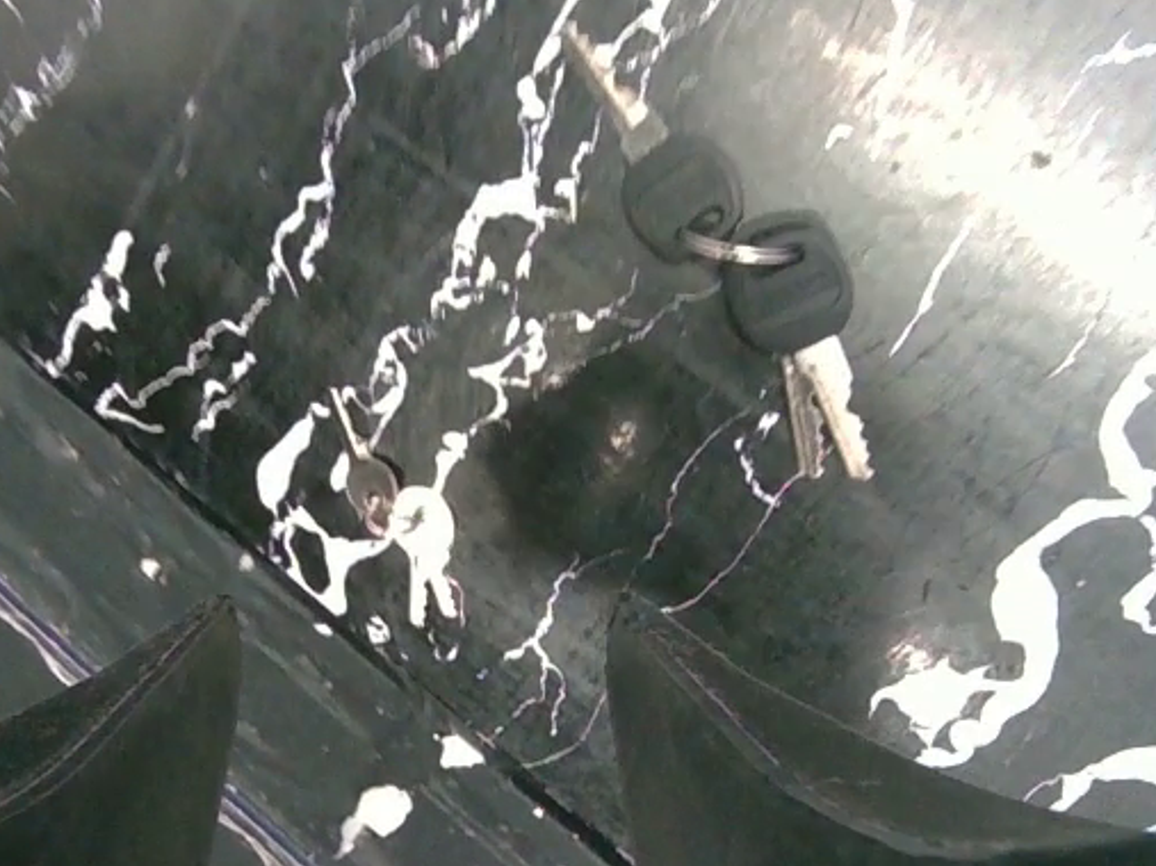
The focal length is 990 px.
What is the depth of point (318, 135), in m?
0.225
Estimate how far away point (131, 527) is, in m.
0.268
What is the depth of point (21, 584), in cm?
28.4
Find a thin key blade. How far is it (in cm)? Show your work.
Position in the image: (641, 128)
Edge pixels: (566, 22), (650, 149)
Size in pixels = √((650 - 566)² + (149 - 22)²) = 152 px
True size ≈ 3.2 cm
Depth = focal length · true size / size in pixels = 990 · 3.2 / 152 = 20.8 cm
